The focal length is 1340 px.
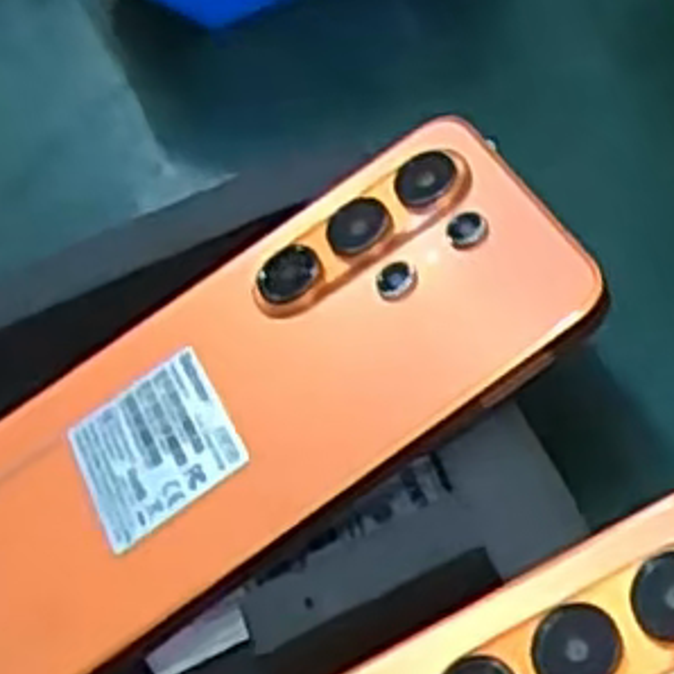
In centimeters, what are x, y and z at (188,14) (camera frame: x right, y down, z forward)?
(-5.1, -11.0, 45.3)

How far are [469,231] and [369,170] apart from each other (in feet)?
0.113

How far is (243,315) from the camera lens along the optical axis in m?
0.321

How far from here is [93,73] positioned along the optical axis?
477 mm

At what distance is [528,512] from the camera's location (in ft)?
0.914

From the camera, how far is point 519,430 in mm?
290

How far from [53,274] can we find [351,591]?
0.135m

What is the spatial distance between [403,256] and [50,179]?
0.566ft

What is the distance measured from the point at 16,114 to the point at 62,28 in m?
0.053

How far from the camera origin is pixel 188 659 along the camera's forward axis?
0.299 m

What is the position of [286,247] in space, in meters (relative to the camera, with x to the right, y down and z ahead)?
(-0.012, -0.021, 0.323)

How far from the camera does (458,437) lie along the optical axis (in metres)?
0.288

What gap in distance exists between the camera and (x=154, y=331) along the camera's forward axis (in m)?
0.333

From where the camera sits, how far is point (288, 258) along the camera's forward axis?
321mm

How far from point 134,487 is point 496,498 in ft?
0.267

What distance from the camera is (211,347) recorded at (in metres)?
0.321

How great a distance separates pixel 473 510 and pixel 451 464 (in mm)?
11

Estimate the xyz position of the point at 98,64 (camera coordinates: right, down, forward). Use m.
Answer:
(-0.085, -0.097, 0.480)
